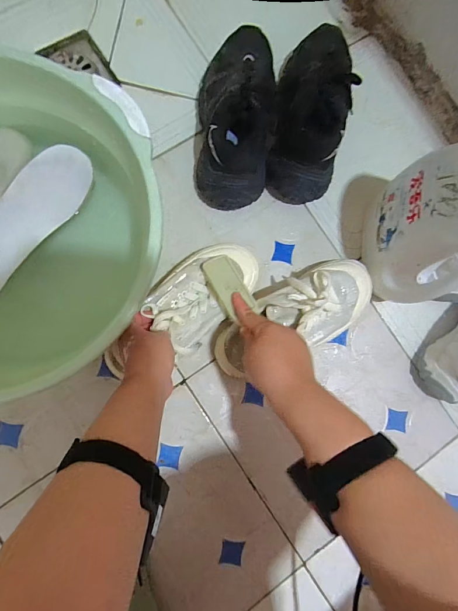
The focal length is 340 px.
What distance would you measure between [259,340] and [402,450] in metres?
0.324

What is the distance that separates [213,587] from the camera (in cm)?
45.8

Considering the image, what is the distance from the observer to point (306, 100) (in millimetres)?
449

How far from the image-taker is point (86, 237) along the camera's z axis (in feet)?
1.504

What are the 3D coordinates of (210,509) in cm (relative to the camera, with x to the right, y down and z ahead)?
(-2.6, 28.0, 46.9)

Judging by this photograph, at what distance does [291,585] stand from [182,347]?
36.4cm

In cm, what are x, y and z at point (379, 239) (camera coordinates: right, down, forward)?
(21.1, -9.2, 47.8)

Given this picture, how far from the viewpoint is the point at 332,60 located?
0.438m

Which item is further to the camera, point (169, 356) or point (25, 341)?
point (25, 341)

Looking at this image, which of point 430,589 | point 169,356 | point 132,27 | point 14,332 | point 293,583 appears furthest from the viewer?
point 132,27

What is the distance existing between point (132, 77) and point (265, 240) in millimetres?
334

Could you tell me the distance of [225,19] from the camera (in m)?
0.541

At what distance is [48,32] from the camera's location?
20.43 inches

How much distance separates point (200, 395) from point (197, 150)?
367 millimetres

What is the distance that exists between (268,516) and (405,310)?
0.364m

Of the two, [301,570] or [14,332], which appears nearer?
[14,332]

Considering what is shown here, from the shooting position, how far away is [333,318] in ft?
1.511

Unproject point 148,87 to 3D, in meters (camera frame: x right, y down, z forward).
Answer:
(-0.126, -0.341, 0.533)

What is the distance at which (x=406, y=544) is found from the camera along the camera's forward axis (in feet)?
0.768

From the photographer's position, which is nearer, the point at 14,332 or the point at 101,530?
the point at 101,530

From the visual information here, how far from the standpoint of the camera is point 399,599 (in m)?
0.229

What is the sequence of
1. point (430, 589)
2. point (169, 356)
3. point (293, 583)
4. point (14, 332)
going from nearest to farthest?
point (430, 589) < point (169, 356) < point (14, 332) < point (293, 583)

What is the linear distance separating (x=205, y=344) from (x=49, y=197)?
0.278 meters
